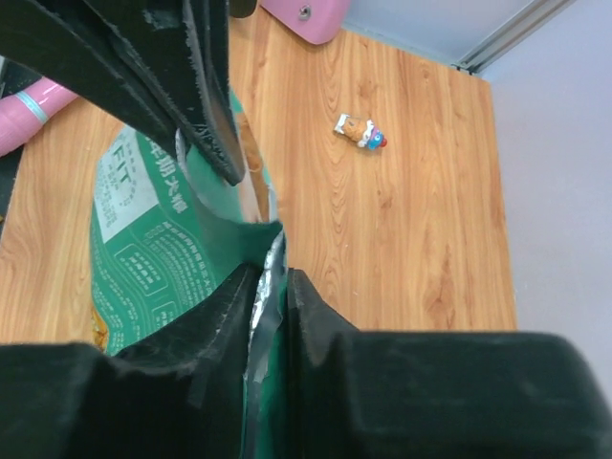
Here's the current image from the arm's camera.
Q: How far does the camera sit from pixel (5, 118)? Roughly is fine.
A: 15 inches.
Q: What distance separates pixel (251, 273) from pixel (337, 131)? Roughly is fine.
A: 20 inches.
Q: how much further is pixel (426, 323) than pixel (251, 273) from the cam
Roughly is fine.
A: 18 inches.
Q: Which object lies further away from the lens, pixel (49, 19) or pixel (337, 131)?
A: Pixel (337, 131).
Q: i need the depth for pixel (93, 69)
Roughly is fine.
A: 3 inches.
